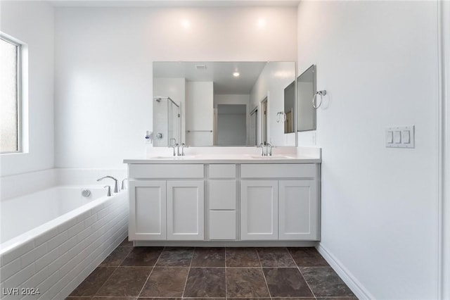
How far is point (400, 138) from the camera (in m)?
1.097
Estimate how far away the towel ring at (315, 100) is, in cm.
202.5
